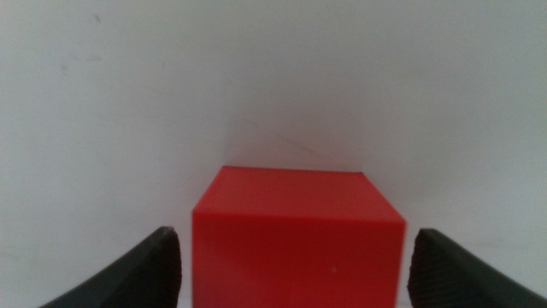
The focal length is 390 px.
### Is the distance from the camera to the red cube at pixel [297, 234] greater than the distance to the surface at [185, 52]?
no

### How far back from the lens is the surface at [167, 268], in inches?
4 in from the camera.

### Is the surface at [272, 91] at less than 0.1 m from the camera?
no

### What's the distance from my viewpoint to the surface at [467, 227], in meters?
Approximately 0.15 m.

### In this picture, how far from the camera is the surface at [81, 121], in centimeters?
Looks like 15 cm.

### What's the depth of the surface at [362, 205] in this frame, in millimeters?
It's roughly 115 mm from the lens.

